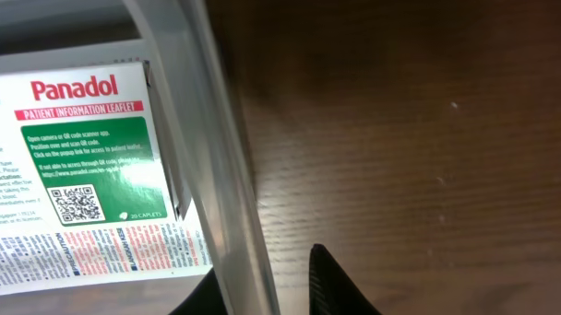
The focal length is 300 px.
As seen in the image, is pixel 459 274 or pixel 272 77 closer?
pixel 272 77

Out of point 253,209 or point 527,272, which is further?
point 527,272

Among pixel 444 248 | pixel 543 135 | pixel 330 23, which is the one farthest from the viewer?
pixel 444 248

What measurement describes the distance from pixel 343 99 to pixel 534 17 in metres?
0.09

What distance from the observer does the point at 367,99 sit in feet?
0.47

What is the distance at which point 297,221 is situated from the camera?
164mm

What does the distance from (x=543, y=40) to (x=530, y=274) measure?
0.467ft

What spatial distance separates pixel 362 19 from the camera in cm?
12.9

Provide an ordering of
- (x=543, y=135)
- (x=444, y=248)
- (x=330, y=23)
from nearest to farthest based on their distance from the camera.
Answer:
(x=330, y=23) → (x=543, y=135) → (x=444, y=248)

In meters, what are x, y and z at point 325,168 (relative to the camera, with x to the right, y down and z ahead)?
(0.023, 0.005, 0.153)

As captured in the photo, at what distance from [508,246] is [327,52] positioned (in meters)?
0.16

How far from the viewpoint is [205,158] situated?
139 millimetres

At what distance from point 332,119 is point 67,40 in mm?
120

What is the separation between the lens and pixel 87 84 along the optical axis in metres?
0.11

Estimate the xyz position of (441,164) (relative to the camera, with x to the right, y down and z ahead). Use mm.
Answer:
(84, 4, 156)

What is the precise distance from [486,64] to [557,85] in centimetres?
3.9

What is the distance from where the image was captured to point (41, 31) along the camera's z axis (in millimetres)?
122

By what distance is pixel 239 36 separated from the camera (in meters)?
0.13

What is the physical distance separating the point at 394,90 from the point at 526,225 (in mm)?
119

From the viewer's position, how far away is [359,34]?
131 mm

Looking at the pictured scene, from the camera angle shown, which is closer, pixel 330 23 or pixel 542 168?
pixel 330 23

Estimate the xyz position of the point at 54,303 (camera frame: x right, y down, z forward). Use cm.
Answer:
(-13.4, 8.7, 17.5)

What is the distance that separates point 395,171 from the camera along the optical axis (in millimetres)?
156
